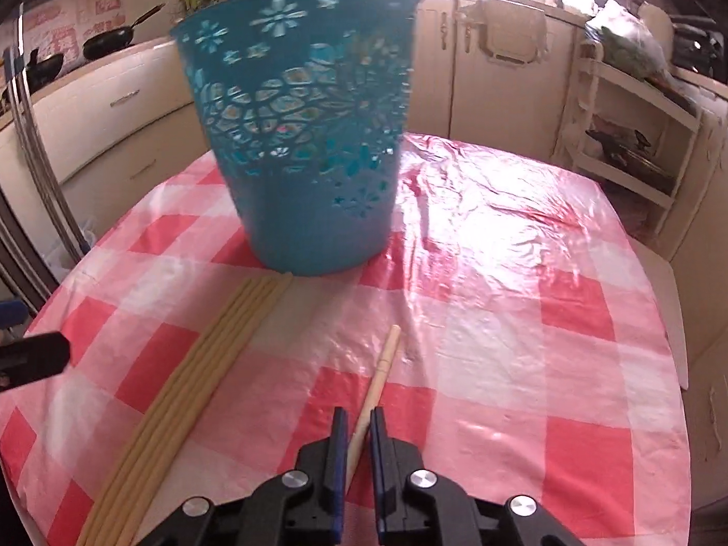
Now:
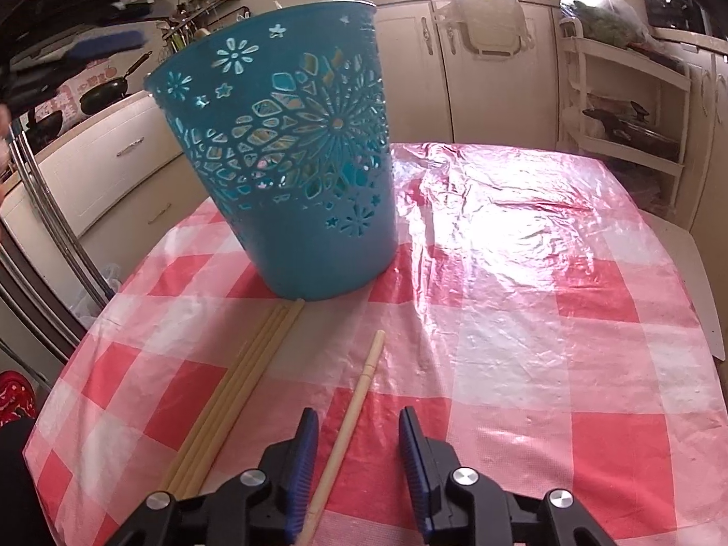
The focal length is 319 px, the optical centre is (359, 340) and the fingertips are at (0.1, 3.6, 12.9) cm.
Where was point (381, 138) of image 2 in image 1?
[400, 126]
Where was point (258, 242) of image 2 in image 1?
[256, 210]
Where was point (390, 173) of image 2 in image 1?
[399, 161]
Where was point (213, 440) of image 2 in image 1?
[190, 409]
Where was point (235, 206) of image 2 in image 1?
[241, 170]
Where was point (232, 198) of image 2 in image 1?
[240, 161]
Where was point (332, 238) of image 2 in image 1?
[334, 216]
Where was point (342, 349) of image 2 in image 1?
[329, 329]
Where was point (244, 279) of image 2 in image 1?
[231, 246]
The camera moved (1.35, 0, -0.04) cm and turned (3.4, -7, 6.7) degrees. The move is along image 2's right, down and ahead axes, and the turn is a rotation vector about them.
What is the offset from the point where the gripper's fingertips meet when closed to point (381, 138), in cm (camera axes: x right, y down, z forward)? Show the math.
In image 1: (400, 126)
Lens distortion: noticeable, but triangulation still works here
Without the rotation = (400, 126) rotated by (-3.4, 7, -6.7) degrees = (414, 143)
Shift in x = 414 - 381 = 33 px
Pixels from centre = 414 - 359 = 55 px
Depth = (focal length * move right - pixels from centre * move ahead) / shift = (319 * 1.35 - 55 * (-0.04)) / 33 = (430.65 - (-2.2)) / 33 = 432.85 / 33 = 13.1 cm
Right of the camera ~ 1.1 cm
Down from the camera ~ -9.7 cm
From the fingertips = (right, down, depth) - fingertips = (1.1, -9.7, 13.1) - (0.1, 3.6, 12.9) = (1.0, -13.3, 0.2) cm
Between the fingers? no
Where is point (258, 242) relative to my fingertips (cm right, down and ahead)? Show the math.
In image 1: (256, 210)
Lens distortion: too large to triangulate
Estimated depth ~ 16.1 cm
Right of the camera ~ -5.5 cm
Down from the camera ~ -5.3 cm
From the fingertips = (right, down, depth) - fingertips = (-5.5, -5.3, 16.1) - (0.1, 3.6, 12.9) = (-5.6, -8.9, 3.2) cm
Between the fingers? no
